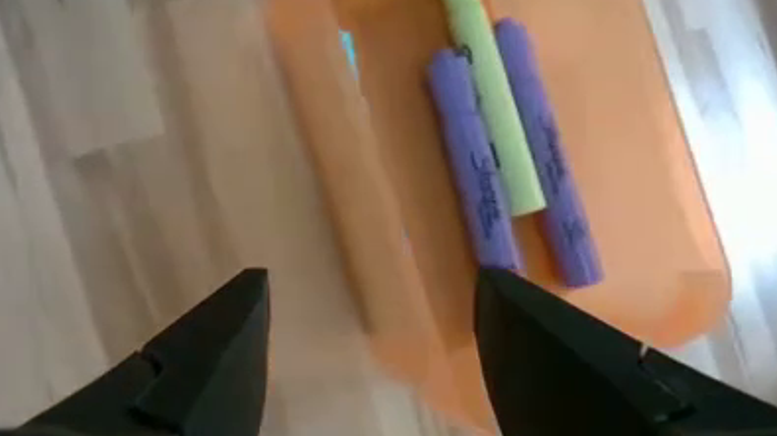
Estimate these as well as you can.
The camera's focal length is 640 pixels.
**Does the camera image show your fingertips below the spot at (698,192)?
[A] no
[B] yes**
[B] yes

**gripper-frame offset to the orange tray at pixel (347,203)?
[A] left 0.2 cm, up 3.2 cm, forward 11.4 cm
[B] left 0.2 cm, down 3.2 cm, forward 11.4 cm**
[B] left 0.2 cm, down 3.2 cm, forward 11.4 cm

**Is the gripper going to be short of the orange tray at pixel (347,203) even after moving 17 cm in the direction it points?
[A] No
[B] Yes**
[A] No

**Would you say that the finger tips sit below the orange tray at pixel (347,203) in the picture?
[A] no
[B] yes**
[B] yes

